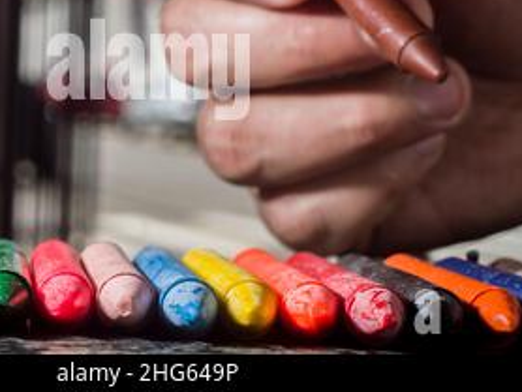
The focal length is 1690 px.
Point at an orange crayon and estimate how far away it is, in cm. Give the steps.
Position in the image: (468, 293)
Endpoints: (393, 256), (521, 321)
Size in pixels = √((521 − 393)² + (321 − 256)²) = 144 px
True size ≈ 2.8 cm
Distance = focal length × true size / size in pixels = 1690 × 2.8 / 144 = 32.9 cm
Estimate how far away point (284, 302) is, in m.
0.326
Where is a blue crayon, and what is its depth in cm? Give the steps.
Position in the image: (179, 293)
Endpoints: (145, 248), (207, 331)
Size in pixels = √((207 − 145)² + (331 − 248)²) = 104 px
True size ≈ 2.0 cm
Distance = focal length × true size / size in pixels = 1690 × 2.0 / 104 = 32.5 cm
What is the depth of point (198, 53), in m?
0.438
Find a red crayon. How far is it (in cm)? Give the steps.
Position in the image: (357, 299)
Endpoints: (297, 254), (399, 332)
Size in pixels = √((399 − 297)² + (332 − 254)²) = 128 px
True size ≈ 2.5 cm
Distance = focal length × true size / size in pixels = 1690 × 2.5 / 128 = 33.0 cm
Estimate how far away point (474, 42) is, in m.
0.482
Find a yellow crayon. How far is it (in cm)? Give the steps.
Position in the image: (235, 293)
Endpoints: (192, 250), (269, 327)
Size in pixels = √((269 − 192)² + (327 − 250)²) = 109 px
True size ≈ 2.1 cm
Distance = focal length × true size / size in pixels = 1690 × 2.1 / 109 = 32.6 cm
